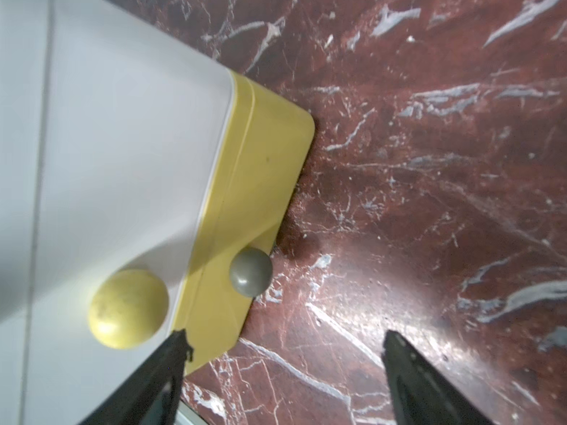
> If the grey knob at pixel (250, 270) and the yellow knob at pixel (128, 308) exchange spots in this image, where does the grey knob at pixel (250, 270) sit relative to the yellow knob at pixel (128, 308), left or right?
Left
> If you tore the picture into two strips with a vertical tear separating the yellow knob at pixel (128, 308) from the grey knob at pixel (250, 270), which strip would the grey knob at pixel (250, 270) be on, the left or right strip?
Right
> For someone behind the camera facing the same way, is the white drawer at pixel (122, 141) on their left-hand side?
Yes
